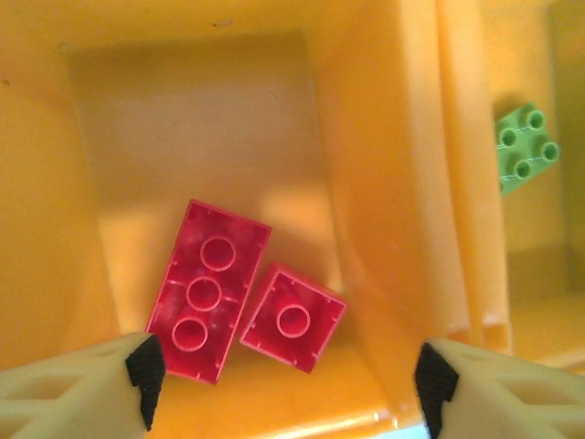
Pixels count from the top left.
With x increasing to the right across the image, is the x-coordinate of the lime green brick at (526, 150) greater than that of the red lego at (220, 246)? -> yes
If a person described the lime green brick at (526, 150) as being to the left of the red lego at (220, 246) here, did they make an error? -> yes
